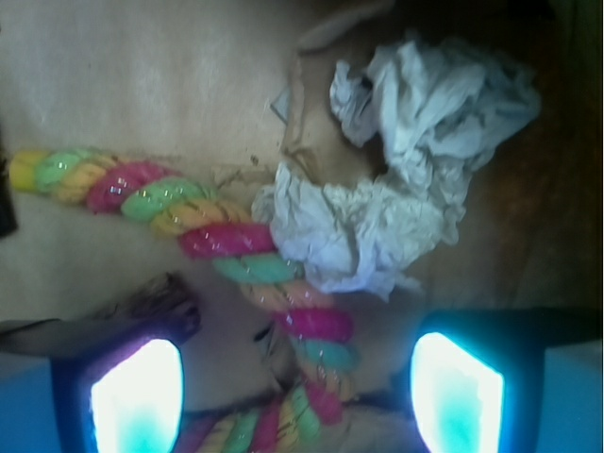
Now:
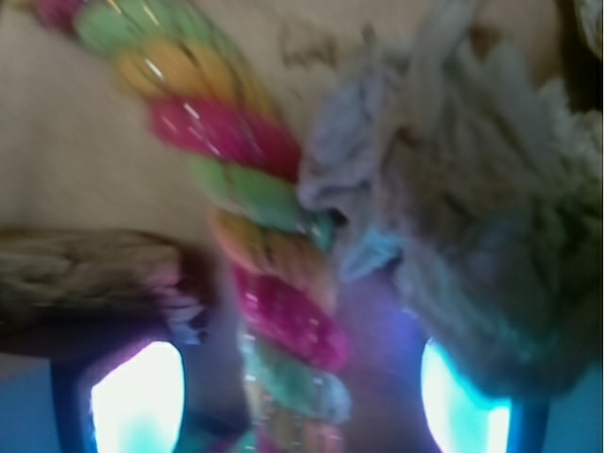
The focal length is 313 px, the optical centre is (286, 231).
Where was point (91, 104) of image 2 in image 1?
[117, 246]
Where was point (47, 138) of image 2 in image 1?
[94, 275]
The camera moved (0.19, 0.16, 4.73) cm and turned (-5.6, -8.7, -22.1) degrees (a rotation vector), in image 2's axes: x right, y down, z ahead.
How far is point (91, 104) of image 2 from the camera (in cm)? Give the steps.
Same point in image 1: (117, 246)
Lens distortion: too large to triangulate
Depth ≈ 5.6 cm
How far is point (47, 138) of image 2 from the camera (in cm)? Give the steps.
Same point in image 1: (94, 275)
Lens distortion: too large to triangulate
Depth ≈ 5.8 cm
